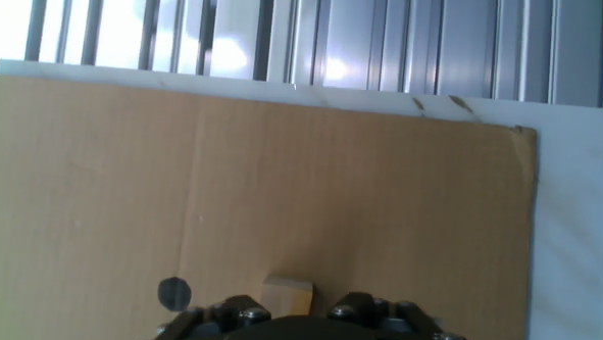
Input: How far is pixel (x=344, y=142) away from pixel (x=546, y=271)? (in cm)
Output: 15.5 centimeters
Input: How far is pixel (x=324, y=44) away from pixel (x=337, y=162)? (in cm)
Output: 8.3 centimeters
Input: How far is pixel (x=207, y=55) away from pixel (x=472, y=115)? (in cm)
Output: 18.3 centimeters
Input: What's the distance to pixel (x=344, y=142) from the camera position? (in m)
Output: 0.301 meters
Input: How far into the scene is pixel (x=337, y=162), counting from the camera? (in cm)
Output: 30.0 centimeters
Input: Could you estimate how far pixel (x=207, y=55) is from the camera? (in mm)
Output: 315 millimeters
